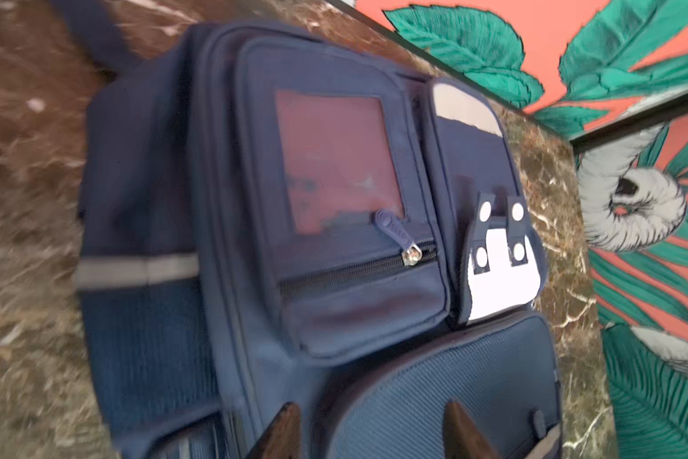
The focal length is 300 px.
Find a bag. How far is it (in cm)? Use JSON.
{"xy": [313, 261], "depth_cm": 16.6}
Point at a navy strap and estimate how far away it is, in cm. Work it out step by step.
Location: (82, 9)
Opposite edges: (75, 38), (108, 15)
Size in pixels = √((108 − 75)² + (38 − 15)²) = 40 px
Physical size ≈ 2.5 cm
Distance = focal length × physical size ÷ size in pixels = 300 × 2.5 ÷ 40 = 18.8 cm
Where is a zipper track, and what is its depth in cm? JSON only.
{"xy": [334, 278], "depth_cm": 17.1}
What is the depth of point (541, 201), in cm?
50.7
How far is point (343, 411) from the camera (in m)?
0.158
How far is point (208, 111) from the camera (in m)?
0.151
